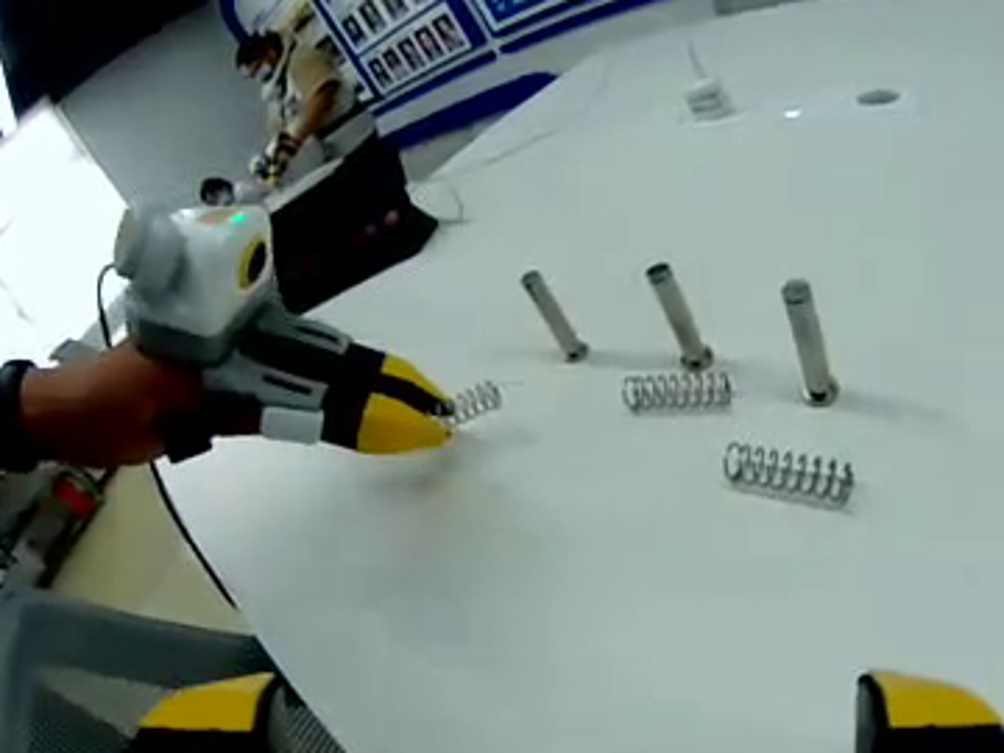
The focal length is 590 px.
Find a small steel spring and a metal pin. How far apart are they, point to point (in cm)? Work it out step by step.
Small steel spring: at (648, 389), depth ≈ 27.8 cm
Metal pin: at (695, 352), depth ≈ 28.0 cm
Difference in the image plane ≈ 3.0 cm
Depth difference = 28.0 - 27.8 = 0.2 cm
Distance = √(difference in the image plane² + depth difference²) = √(3.0² + 0.2²) = 3.0 cm
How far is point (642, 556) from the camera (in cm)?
22.5
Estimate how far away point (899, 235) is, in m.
0.284
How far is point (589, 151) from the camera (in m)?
0.596
